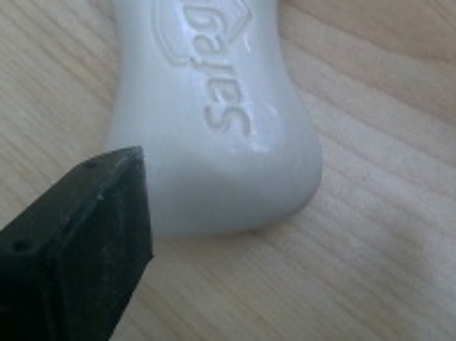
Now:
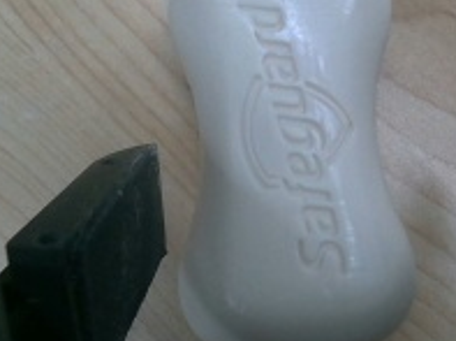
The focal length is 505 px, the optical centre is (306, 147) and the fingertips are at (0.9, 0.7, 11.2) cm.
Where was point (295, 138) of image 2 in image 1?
[200, 24]
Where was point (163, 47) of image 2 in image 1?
out of view
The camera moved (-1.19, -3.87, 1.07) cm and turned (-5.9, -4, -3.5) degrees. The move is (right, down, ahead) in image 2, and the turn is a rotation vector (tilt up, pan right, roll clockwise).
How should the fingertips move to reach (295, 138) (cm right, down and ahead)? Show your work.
In image 1: (200, 24)
Lens distortion: small
With the camera's turn undone = (200, 24) rotated by (5.9, 4, 3.5) degrees = (243, -36)
Parallax in y = -36 − 138 = -174 px
Pixels from centre = -36 − 147 = -183 px
Depth = (focal length × move down − pixels from centre × move ahead) / parallax = (505 × (-3.87) − (-183) × 1.07) / (-174) = (-1954.35 − (-195.81)) / (-174) = -1758.54 / (-174) = 10.1 cm
Right of the camera = (x − centre x) × depth / focal length = (295 − 306) × 10.1 / 505 = -0.2 cm
Down from the camera = (y − centre y) × depth / focal length = (138 − 147) × 10.1 / 505 = -0.2 cm
From the fingertips = (right, down, depth) − fingertips = (-0.2, -0.2, 10.1) − (0.9, 0.7, 11.2) = (-1.1, -0.9, -1.1) cm
Between the fingers? maybe
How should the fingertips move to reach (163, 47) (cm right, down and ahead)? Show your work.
In image 1: out of view, so can't triangulate
Depth ≈ 13.3 cm
Right of the camera = (x − centre x) × depth / focal length = (163 − 306) × 13.3 / 505 = -3.8 cm
Down from the camera = (y − centre y) × depth / focal length = (47 − 147) × 13.3 / 505 = -2.6 cm
From the fingertips = (right, down, depth) − fingertips = (-3.8, -2.6, 13.3) − (0.9, 0.7, 11.2) = (-4.7, -3.3, 2.1) cm
Between the fingers? no
